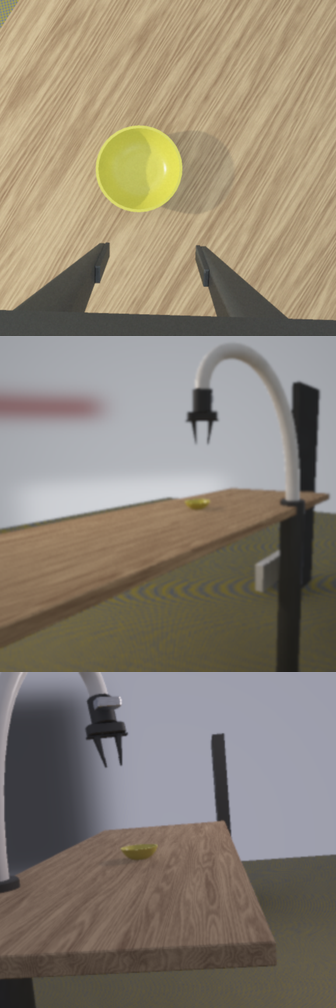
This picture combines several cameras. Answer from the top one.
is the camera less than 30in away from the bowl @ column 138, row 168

yes

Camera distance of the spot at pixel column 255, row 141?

15.3in

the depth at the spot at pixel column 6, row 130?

15.5in

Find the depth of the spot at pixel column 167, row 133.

15.4in

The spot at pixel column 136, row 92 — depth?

15.6in

